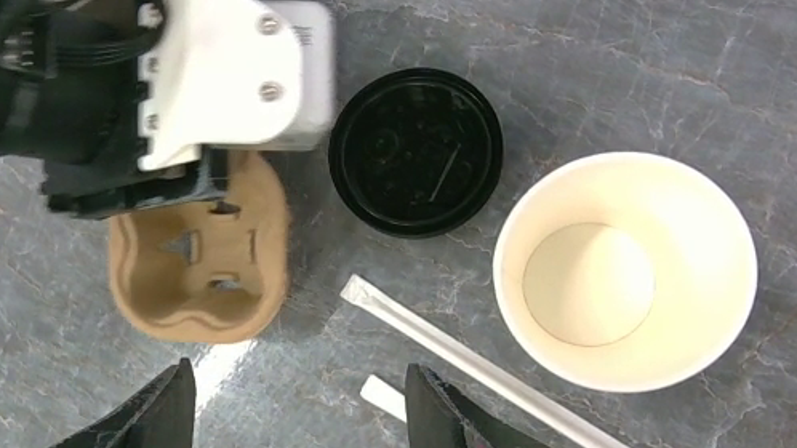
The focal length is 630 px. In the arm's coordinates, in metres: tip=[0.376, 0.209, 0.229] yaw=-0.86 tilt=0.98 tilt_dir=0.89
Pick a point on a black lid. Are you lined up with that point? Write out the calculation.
Black lid: pixel (415, 146)
Spot straight below the gripper: (403, 360)
Error right in the picture ≈ 0.011 m
Error up in the picture ≈ 0.117 m
Picture right, in the arm's axes = (cos(yaw), sin(yaw)) = (cos(-0.86), sin(-0.86)) = (0.652, -0.758)
Picture up, in the arm's axes = (-sin(yaw), cos(yaw)) = (0.758, 0.652)
Move = error right × picture right + error up × picture up = 0.011 × (0.652, -0.758) + 0.117 × (0.758, 0.652) = (0.096, 0.068) m
Goal = tip + move = (0.376, 0.209) + (0.096, 0.068) = (0.472, 0.277) m
Length of the move = √(0.096² + 0.068²) = 0.118 m
Lined up (within 0.02 m)? 0.118 ≥ 0.02, so no
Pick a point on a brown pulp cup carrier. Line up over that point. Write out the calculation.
Brown pulp cup carrier: pixel (212, 292)
Spot straight below the gripper: (403, 360)
Error right in the picture ≈ -0.109 m
Error up in the picture ≈ 0.041 m
Picture right, in the arm's axes = (cos(yaw), sin(yaw)) = (cos(-0.86), sin(-0.86)) = (0.652, -0.758)
Picture up, in the arm's axes = (-sin(yaw), cos(yaw)) = (0.758, 0.652)
Move = error right × picture right + error up × picture up = -0.109 × (0.652, -0.758) + 0.041 × (0.758, 0.652) = (-0.040, 0.109) m
Goal = tip + move = (0.376, 0.209) + (-0.040, 0.109) = (0.336, 0.318) m
Length of the move = √((-0.040)² + 0.109²) = 0.116 m
Lined up before the move (within 0.02 m)? 0.116 ≥ 0.02, so no
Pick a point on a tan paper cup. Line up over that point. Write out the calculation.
Tan paper cup: pixel (624, 271)
Spot straight below the gripper: (403, 360)
Error right in the picture ≈ 0.113 m
Error up in the picture ≈ 0.044 m
Picture right, in the arm's axes = (cos(yaw), sin(yaw)) = (cos(-0.86), sin(-0.86)) = (0.652, -0.758)
Picture up, in the arm's axes = (-sin(yaw), cos(yaw)) = (0.758, 0.652)
Move = error right × picture right + error up × picture up = 0.113 × (0.652, -0.758) + 0.044 × (0.758, 0.652) = (0.107, -0.057) m
Goal = tip + move = (0.376, 0.209) + (0.107, -0.057) = (0.483, 0.152) m
Length of the move = √(0.107² + (-0.057)²) = 0.121 m
Lined up before the move (within 0.02 m)? 0.121 ≥ 0.02, so no
